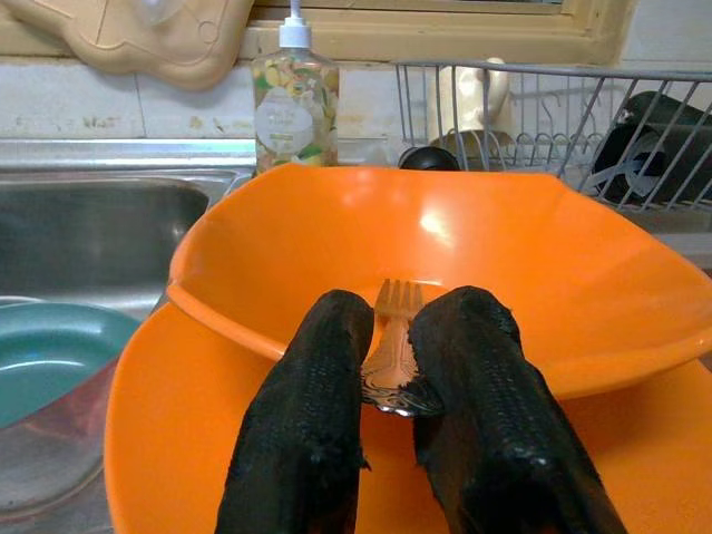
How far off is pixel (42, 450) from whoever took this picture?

About 6.0 in from the camera.

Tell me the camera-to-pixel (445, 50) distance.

About 20.9 in from the camera.

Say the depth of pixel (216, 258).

Close to 6.9 in.

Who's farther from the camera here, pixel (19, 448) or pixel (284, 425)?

Pixel (19, 448), I'd say.

